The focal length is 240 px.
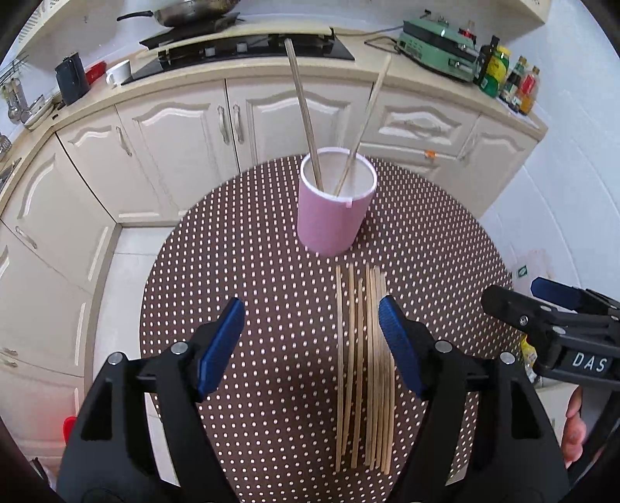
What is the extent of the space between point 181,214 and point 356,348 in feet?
3.363

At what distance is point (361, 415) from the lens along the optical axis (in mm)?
203

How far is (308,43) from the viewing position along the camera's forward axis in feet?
1.949

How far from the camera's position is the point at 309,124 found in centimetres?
22.9

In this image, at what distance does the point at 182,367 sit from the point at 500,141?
1065 mm

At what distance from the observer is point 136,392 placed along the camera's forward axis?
0.181 ft

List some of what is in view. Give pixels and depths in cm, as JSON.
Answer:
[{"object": "dotted table", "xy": [248, 271], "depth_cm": 28.6}, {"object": "loose chopsticks", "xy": [360, 368], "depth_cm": 23.1}, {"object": "pink cup", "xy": [335, 209], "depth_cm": 22.7}]

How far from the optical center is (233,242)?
0.306 m

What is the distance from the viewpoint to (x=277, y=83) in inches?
21.08

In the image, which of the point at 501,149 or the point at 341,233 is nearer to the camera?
the point at 341,233

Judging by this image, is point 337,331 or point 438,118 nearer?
point 337,331

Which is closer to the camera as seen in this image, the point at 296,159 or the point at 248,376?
the point at 248,376

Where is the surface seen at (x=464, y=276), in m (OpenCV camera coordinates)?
(0.230, 0.056, 0.303)

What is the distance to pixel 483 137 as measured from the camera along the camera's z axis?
0.656m

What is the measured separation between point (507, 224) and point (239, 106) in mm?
1231

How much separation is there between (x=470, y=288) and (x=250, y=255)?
12.52 inches

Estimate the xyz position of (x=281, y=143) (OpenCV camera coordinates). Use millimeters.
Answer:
(-97, -306, 718)

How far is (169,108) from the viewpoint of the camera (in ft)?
1.788
